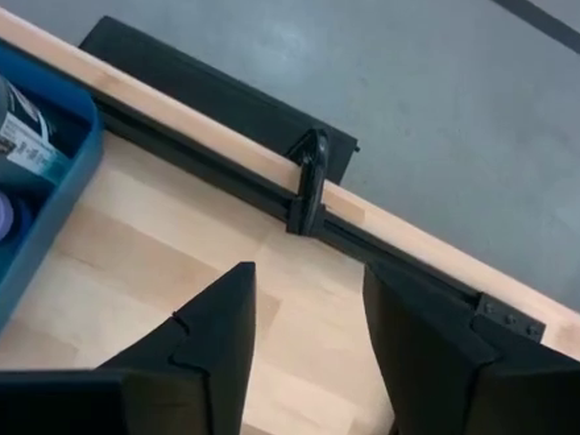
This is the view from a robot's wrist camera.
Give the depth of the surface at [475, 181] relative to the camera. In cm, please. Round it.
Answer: That's 130 cm.
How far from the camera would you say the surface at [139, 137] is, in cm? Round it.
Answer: 29 cm.
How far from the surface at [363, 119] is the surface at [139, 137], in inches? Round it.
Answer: ~41 in
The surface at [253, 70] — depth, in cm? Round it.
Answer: 119 cm, roughly.
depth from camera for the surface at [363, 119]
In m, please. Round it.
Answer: Maybe 1.25 m.
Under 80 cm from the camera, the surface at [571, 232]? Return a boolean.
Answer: False
